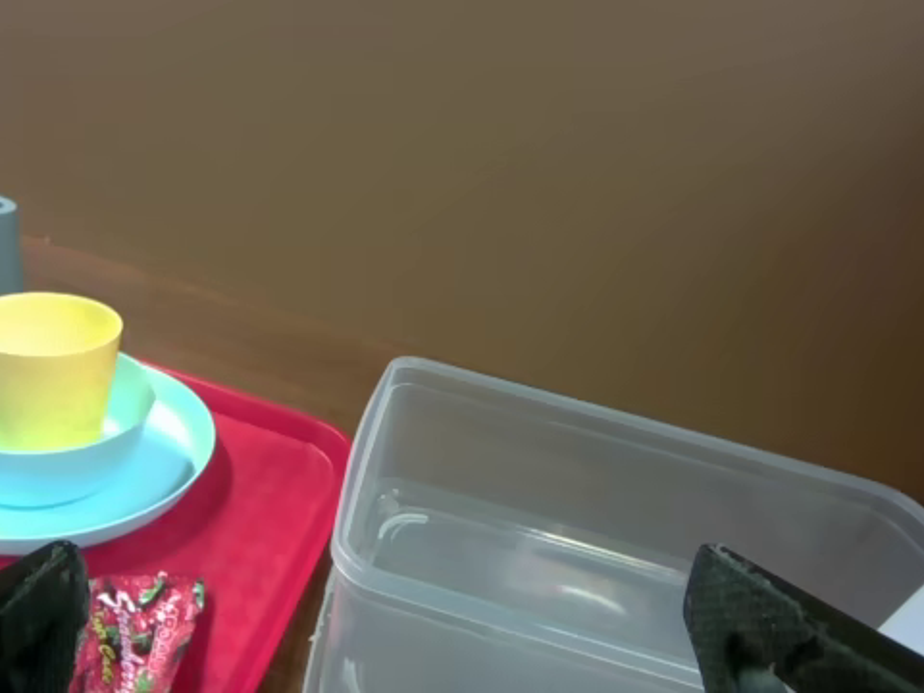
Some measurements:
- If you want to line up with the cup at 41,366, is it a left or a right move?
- Left
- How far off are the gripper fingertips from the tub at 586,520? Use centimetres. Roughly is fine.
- About 33 cm
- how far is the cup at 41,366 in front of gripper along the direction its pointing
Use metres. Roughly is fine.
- About 0.20 m
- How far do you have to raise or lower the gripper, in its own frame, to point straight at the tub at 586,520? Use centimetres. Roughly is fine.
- 19 cm down
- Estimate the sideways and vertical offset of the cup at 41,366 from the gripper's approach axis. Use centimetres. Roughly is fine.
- 17 cm left; 6 cm down
